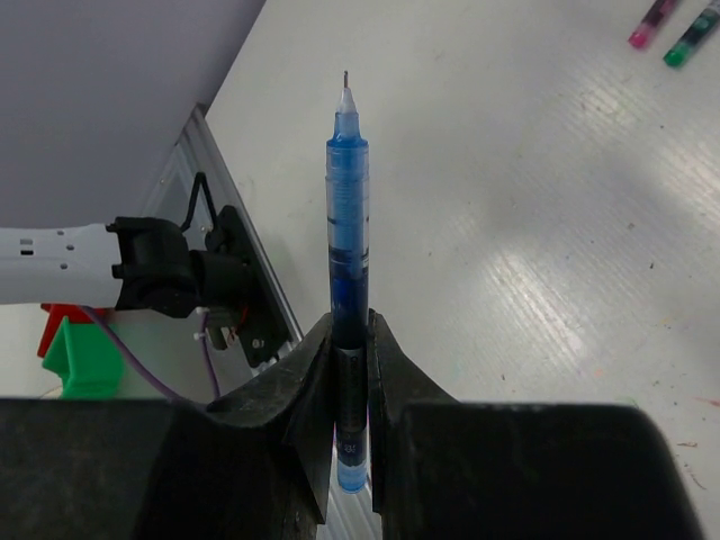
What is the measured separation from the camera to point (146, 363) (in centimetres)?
68.8

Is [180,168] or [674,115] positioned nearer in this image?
[674,115]

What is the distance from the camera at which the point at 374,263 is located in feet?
1.291

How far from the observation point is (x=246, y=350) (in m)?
0.493

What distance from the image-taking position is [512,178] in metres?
0.313

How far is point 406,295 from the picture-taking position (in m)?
0.367

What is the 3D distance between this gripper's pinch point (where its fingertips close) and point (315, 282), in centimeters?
29.8

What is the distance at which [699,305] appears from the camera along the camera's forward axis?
0.772 feet

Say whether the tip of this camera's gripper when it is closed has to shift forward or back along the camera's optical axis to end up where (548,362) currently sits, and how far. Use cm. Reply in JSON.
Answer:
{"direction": "forward", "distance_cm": 13.7}

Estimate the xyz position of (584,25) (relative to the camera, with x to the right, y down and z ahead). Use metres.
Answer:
(0.142, -0.159, 0.287)

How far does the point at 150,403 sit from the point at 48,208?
2.591 ft

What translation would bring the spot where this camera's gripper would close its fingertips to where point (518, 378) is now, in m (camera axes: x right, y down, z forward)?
(0.107, 0.057, 0.149)

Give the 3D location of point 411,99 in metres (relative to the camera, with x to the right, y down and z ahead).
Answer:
(0.037, -0.145, 0.380)

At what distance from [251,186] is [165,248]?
15.6 centimetres

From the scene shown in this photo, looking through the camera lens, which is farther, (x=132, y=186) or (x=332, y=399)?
(x=132, y=186)

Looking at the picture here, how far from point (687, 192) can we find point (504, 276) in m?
0.117

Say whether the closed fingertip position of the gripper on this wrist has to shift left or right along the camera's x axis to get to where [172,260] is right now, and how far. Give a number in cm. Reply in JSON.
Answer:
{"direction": "left", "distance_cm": 17.6}

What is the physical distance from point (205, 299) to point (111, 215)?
0.390 metres

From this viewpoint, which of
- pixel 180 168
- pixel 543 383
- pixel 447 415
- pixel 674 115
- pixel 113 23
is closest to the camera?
pixel 447 415

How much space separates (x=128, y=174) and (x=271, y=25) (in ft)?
1.089

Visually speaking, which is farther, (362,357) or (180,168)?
(180,168)

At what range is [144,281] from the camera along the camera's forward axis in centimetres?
39.0

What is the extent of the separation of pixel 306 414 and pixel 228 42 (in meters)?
0.645

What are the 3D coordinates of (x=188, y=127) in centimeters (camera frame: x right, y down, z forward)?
(-26.9, -20.9, 65.6)

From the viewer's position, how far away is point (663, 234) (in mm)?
249

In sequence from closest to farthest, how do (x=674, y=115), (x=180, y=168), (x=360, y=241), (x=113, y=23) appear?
1. (x=360, y=241)
2. (x=674, y=115)
3. (x=113, y=23)
4. (x=180, y=168)

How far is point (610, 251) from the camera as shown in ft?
0.874
